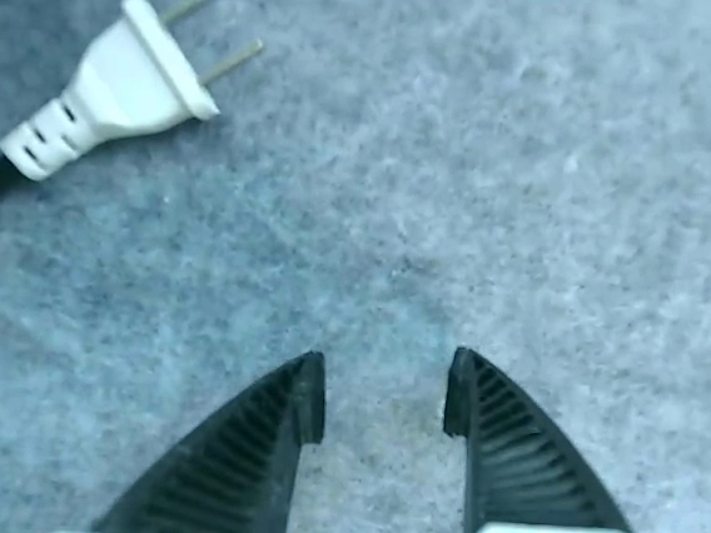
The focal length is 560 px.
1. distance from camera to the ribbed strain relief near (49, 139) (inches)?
4.3 inches
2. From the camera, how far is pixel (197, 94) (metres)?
0.106 metres
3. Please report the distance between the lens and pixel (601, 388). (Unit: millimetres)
128 millimetres
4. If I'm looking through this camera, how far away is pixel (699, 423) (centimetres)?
12.9 centimetres
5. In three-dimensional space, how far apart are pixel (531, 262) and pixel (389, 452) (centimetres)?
5.3 centimetres
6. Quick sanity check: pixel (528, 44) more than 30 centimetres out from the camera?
No
